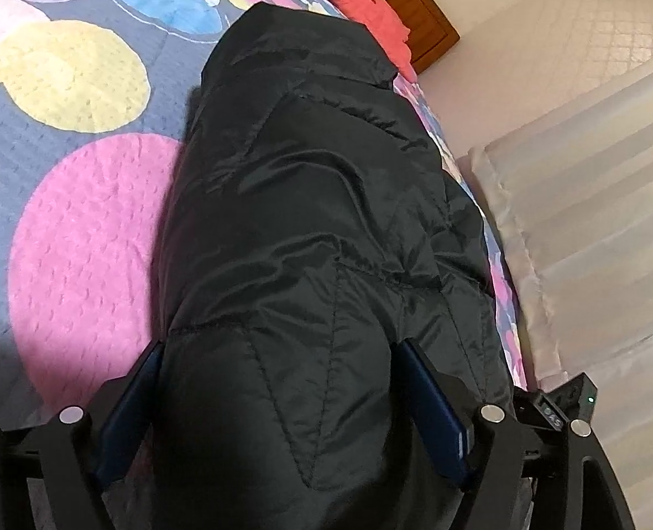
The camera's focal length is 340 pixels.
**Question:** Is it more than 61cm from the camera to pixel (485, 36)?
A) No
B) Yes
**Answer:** B

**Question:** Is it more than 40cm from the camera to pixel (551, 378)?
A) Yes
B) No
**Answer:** A

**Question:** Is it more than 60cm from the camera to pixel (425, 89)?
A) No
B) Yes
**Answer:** B

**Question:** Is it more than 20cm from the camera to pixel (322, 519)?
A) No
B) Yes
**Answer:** A

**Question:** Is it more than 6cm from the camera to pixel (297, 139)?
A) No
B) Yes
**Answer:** B

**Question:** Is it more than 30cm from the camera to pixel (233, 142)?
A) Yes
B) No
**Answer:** B

